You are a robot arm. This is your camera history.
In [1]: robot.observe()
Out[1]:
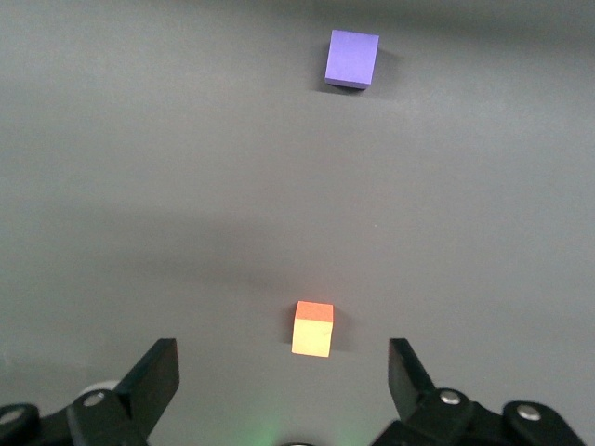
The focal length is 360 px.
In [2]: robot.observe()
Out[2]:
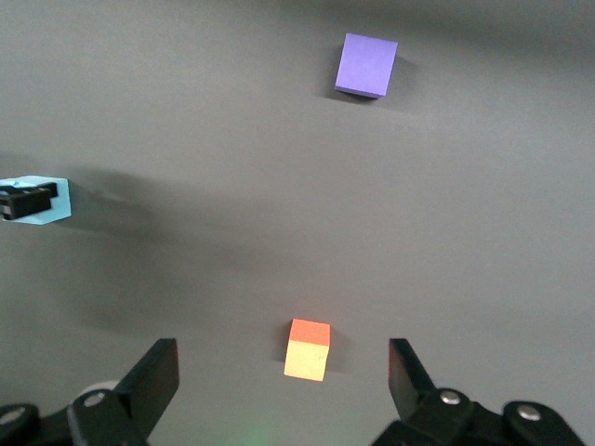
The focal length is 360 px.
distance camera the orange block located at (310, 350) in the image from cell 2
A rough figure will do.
532 millimetres
